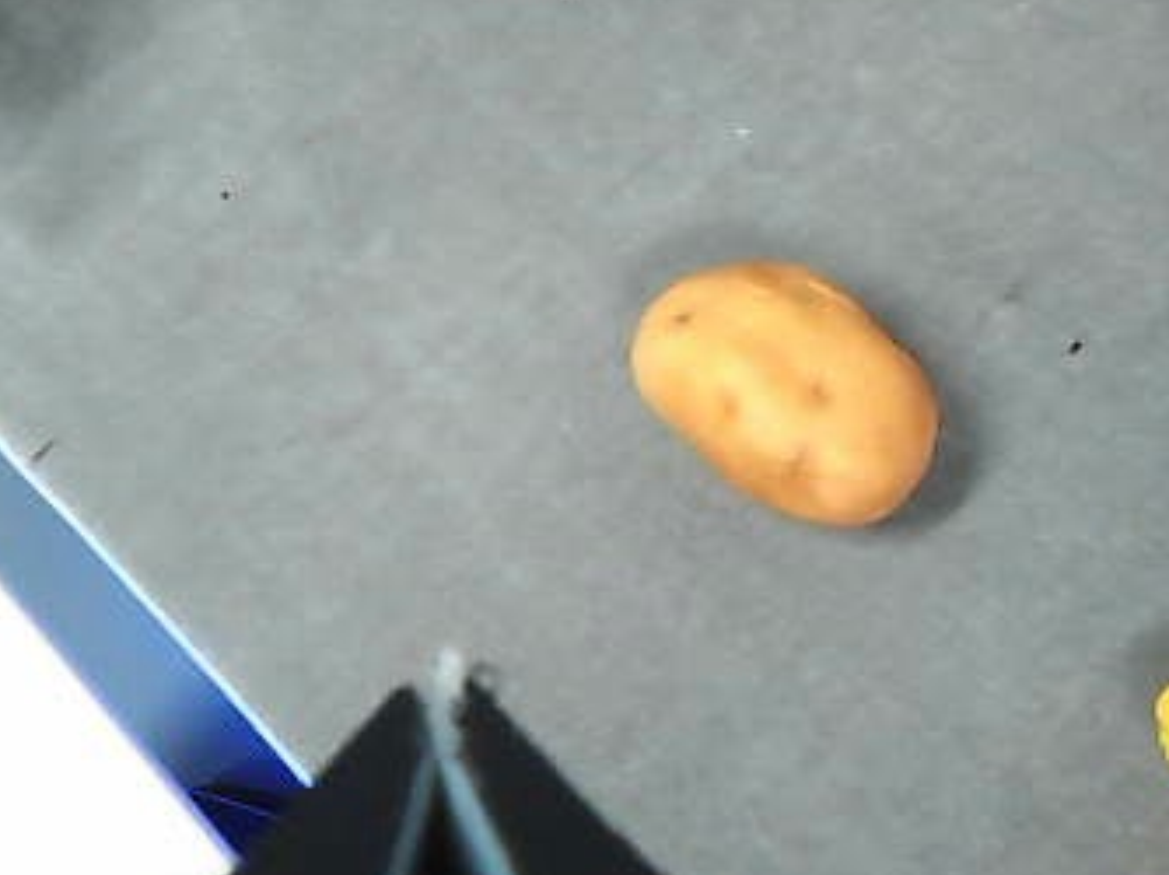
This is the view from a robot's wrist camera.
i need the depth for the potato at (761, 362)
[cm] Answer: approx. 43.1 cm
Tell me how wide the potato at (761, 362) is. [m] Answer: approx. 0.059 m
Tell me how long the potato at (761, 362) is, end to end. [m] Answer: approx. 0.088 m
